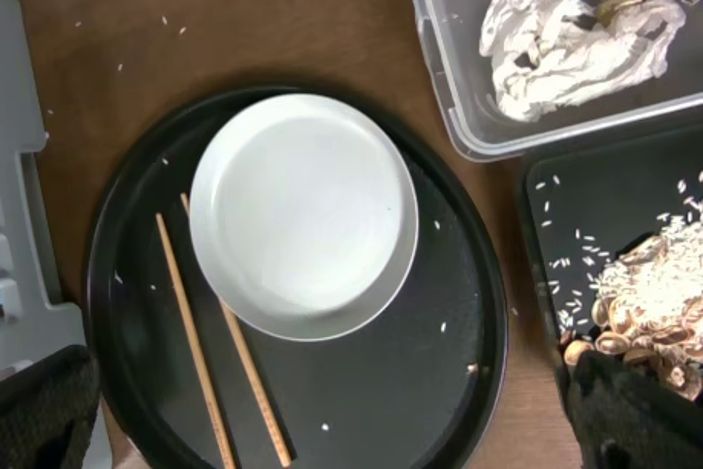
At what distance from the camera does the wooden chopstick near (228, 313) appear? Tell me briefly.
Maybe 16.4 in.
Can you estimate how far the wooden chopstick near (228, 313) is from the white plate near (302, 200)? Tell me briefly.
roughly 4.6 in
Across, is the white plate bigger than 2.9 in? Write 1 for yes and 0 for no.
1
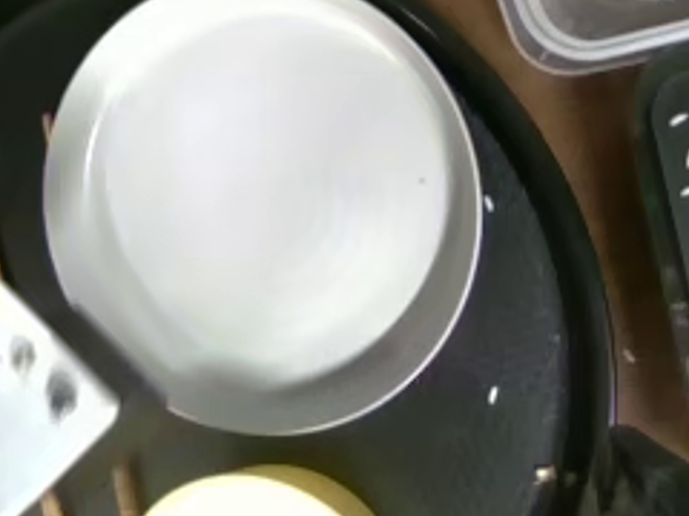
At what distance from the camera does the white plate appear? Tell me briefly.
Maybe 15.3 in.
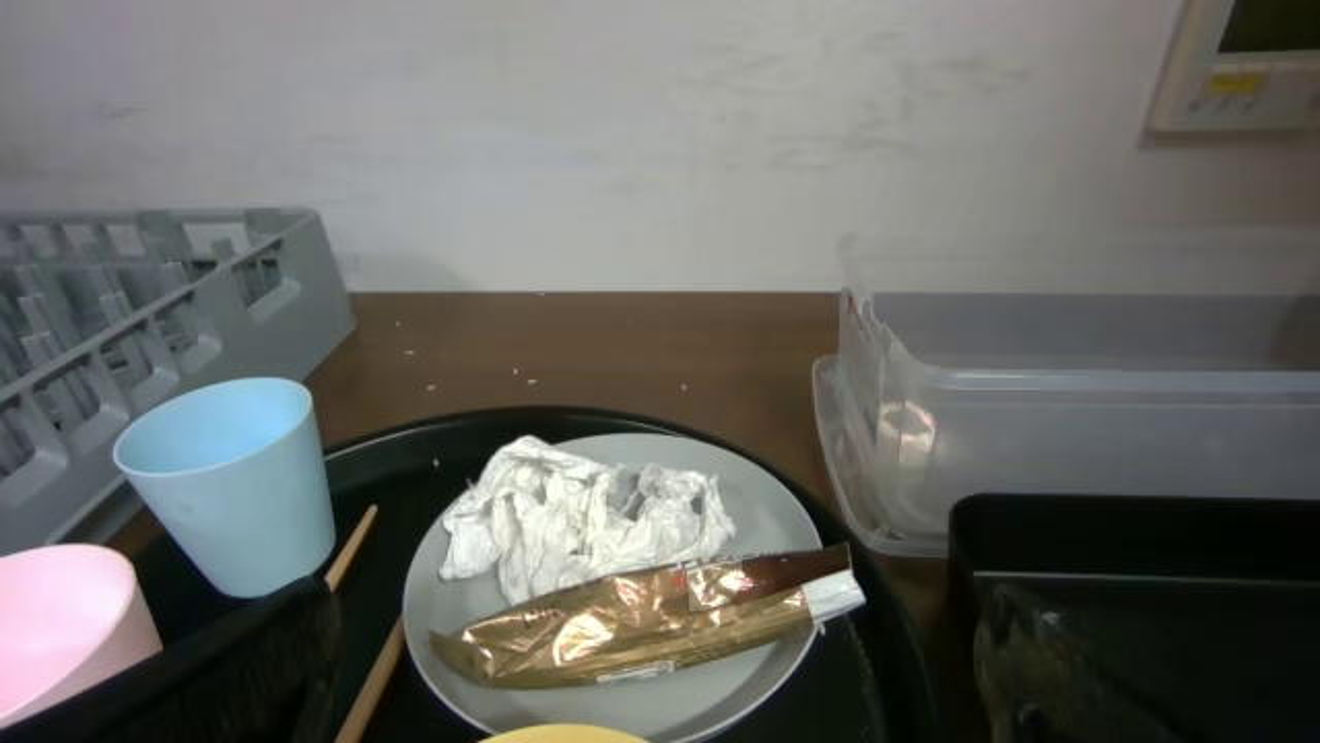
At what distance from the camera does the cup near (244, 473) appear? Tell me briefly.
Maybe 10.8 in.
